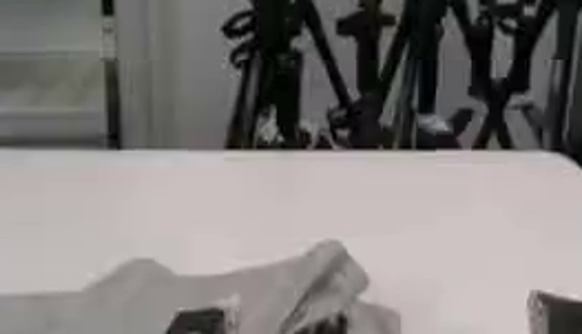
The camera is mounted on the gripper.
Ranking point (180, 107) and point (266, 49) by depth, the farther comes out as point (180, 107).
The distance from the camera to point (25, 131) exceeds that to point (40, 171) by 0.416 m.
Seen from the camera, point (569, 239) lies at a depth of 0.528 m.
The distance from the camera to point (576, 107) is 1.309 m.
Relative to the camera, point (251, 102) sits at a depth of 1.196 m.
